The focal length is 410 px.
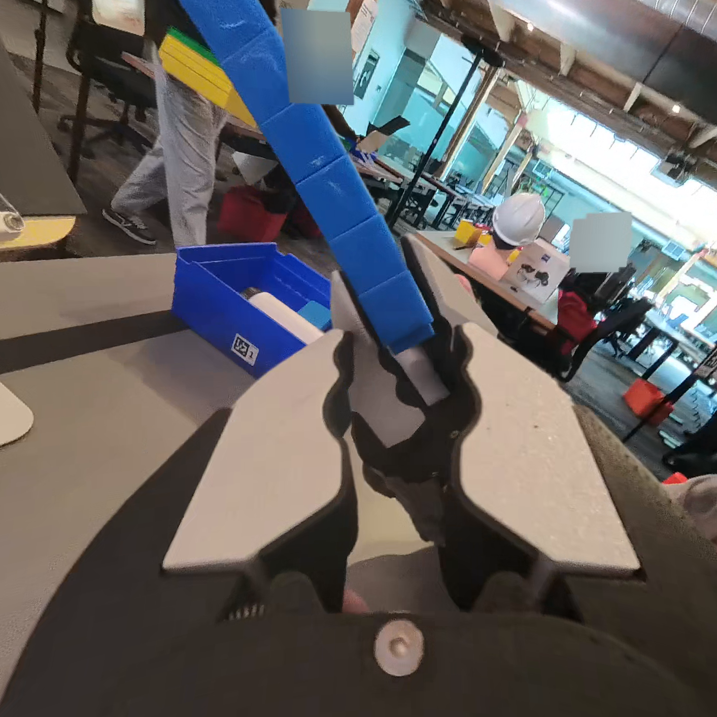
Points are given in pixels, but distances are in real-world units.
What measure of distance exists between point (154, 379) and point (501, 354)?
1.599 ft

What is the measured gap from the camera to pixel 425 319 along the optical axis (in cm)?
13.7

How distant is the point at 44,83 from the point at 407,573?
4.779 metres

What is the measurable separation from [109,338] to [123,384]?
3.26 inches

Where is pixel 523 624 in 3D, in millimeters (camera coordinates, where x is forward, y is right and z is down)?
(48, 21, 33)

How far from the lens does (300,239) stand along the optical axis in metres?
3.496

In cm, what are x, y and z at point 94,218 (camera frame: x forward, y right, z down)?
(227.3, -133.0, -71.7)

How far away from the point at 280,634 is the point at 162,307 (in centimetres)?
64.5

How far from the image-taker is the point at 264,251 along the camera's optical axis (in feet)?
2.381

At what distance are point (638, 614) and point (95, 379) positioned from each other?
52.7cm

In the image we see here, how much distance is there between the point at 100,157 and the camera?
2.944m

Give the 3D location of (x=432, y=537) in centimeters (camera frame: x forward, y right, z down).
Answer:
(27.8, 5.3, 12.4)

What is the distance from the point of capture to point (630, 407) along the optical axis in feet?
12.974

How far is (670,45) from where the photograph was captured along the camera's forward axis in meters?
3.104

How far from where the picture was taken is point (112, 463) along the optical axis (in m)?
0.403

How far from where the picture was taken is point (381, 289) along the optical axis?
0.444ft

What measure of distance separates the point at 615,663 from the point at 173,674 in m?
0.051

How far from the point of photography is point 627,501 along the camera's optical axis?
0.066 m
